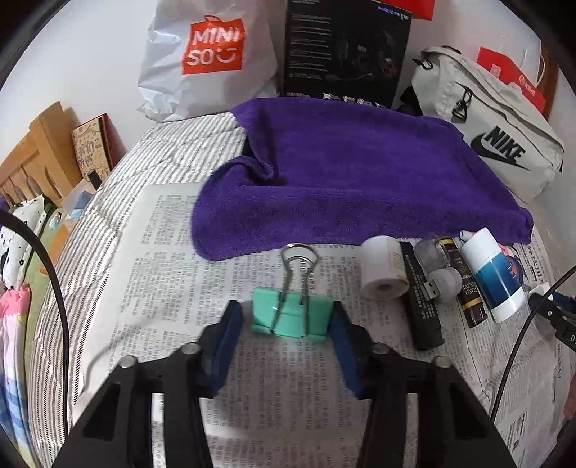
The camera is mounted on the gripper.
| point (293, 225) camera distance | 0.139 m |
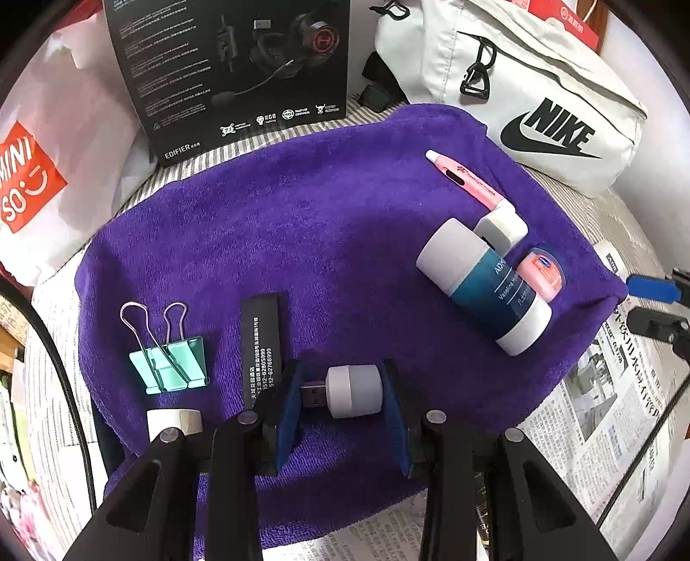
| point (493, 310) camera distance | 0.114 m |
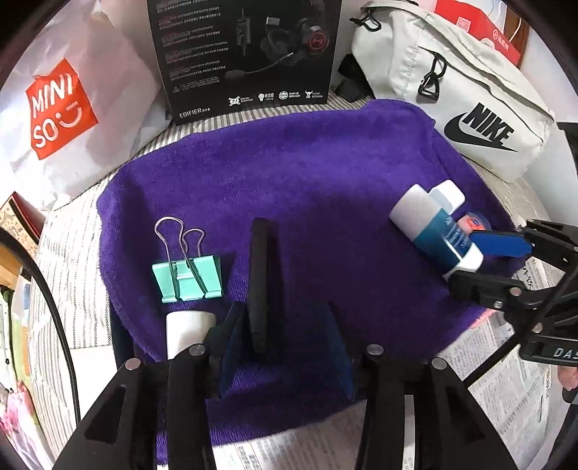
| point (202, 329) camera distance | 0.100 m |
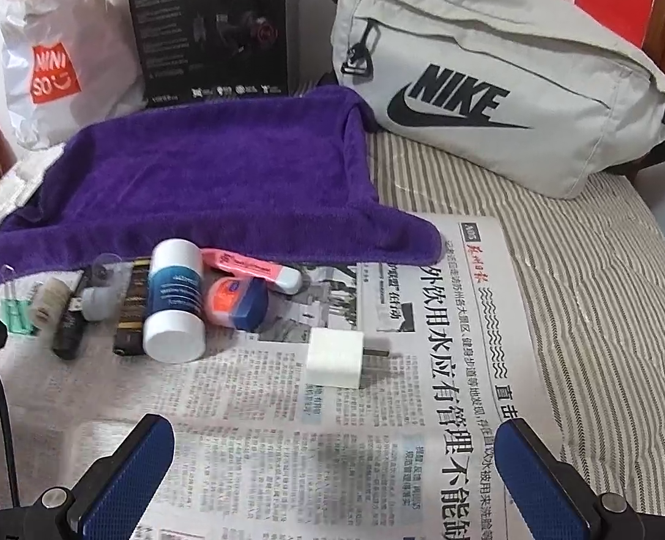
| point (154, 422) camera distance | 0.092 m |
